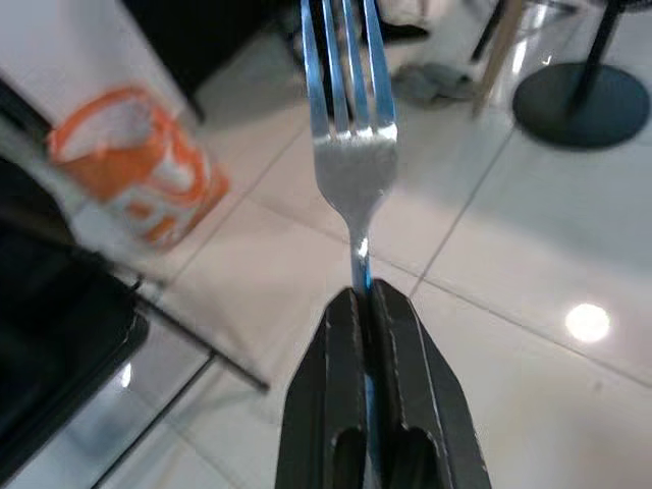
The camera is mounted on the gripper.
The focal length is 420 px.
Which of the silver fork at (348, 133) and the spot at pixel (412, 469) is at the greater distance from the camera?
A: the silver fork at (348, 133) B: the spot at pixel (412, 469)
A
Which of the spot at pixel (604, 153) and the spot at pixel (588, 348) is at the greater distance from the camera?
A: the spot at pixel (588, 348) B: the spot at pixel (604, 153)
B
Which of the spot at pixel (587, 237) and the spot at pixel (167, 284) is at the greater distance from the camera?
A: the spot at pixel (587, 237) B: the spot at pixel (167, 284)
B
How far from the spot at pixel (587, 237) is the silver fork at (348, 133)?
A: 20.1 centimeters B: 89.8 centimeters C: 42.4 centimeters D: 9.5 centimeters
B
Depth of the spot at pixel (469, 288) from the viewer?
A: 85.0 centimeters B: 46.3 centimeters C: 13.7 centimeters D: 25.2 centimeters
A
How far away from the viewer does the spot at pixel (578, 341) sit?
A: 449.6 centimeters B: 139.4 centimeters C: 250.4 centimeters D: 77.6 centimeters
D
Taking depth into account, what's the distance between the spot at pixel (604, 153) and the spot at pixel (469, 288)?
A: 20.8 centimeters B: 45.0 centimeters
B
need distance the spot at pixel (588, 348) to the spot at pixel (412, 469)
A: 58.7 centimeters B: 86.6 centimeters
B
